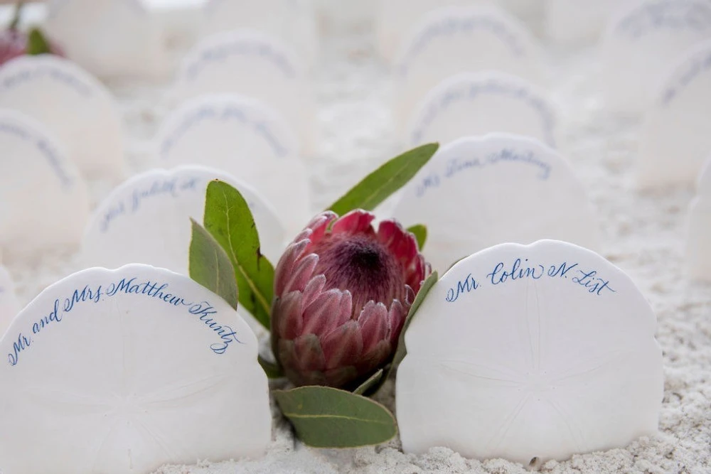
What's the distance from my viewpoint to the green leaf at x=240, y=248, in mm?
approximately 422 mm
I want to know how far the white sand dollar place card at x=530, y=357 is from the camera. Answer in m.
approximately 0.395 m
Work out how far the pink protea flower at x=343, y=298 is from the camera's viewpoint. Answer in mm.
approximately 394 mm
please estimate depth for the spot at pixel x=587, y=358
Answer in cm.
approximately 39.8 cm
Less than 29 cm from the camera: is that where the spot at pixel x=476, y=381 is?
no
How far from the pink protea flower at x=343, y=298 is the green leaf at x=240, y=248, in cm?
approximately 4.7 cm
